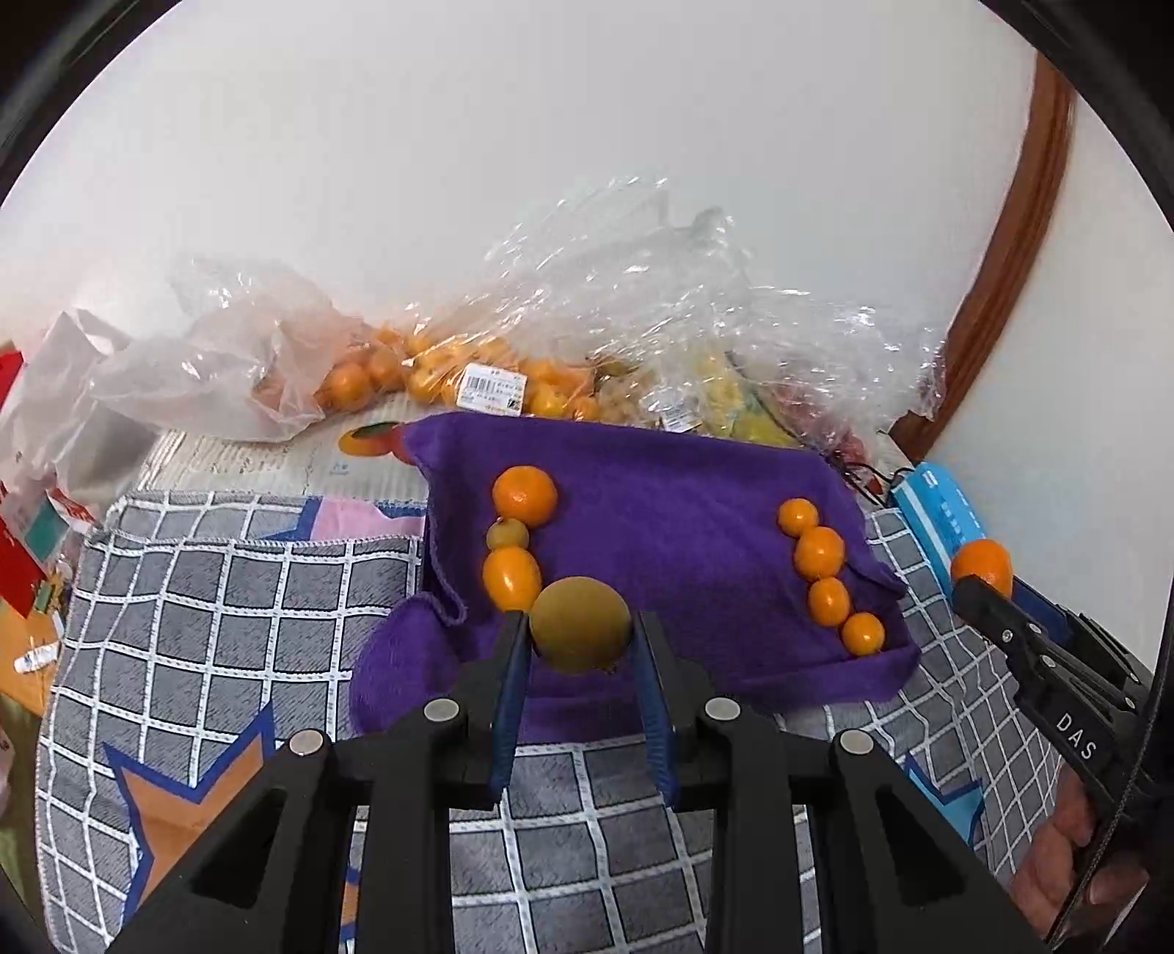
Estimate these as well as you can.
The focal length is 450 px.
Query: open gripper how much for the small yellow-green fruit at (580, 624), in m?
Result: About 0.026 m
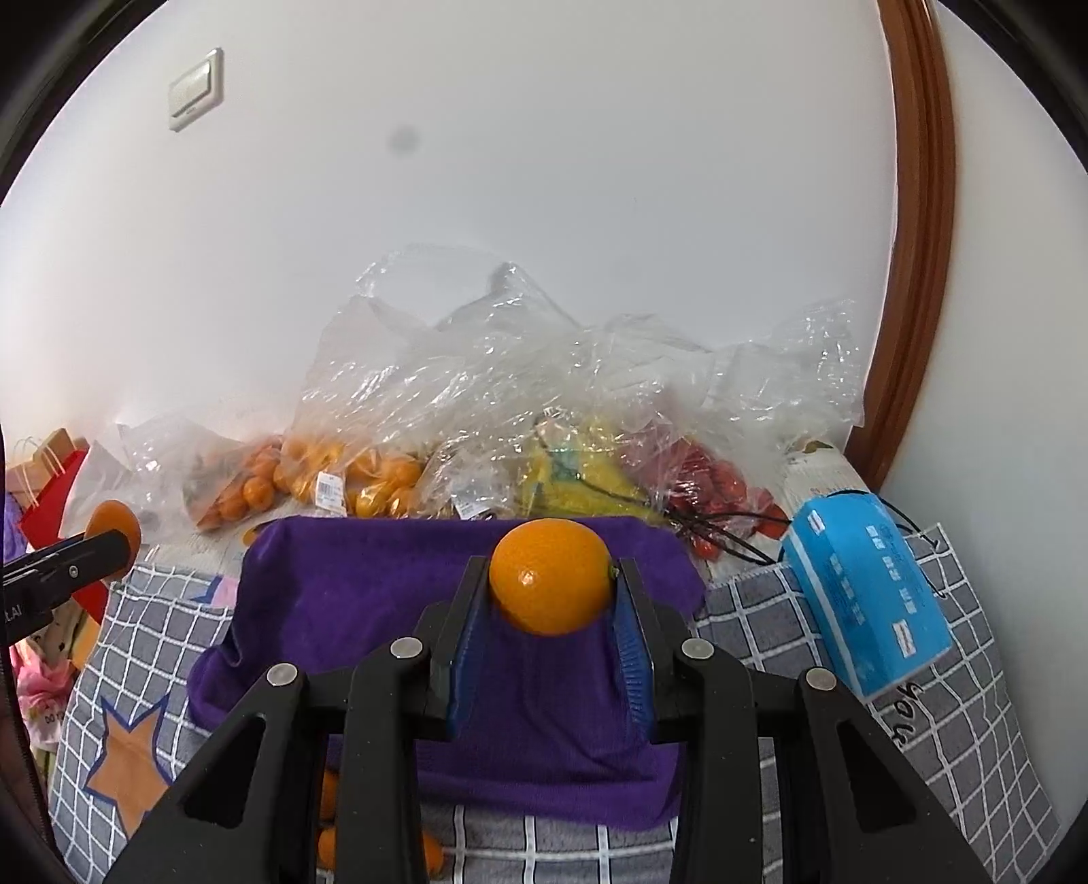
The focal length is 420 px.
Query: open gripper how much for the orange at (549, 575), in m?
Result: About 0.032 m
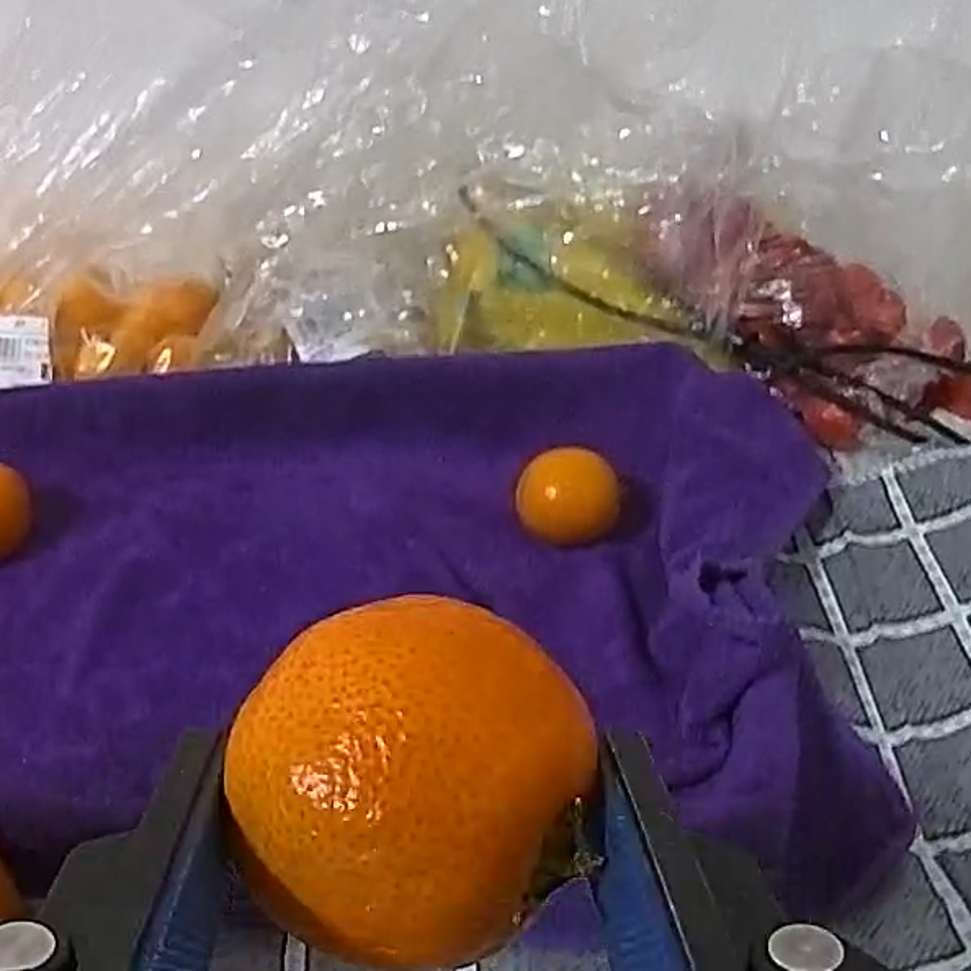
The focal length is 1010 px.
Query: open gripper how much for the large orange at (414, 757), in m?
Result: About 0.041 m
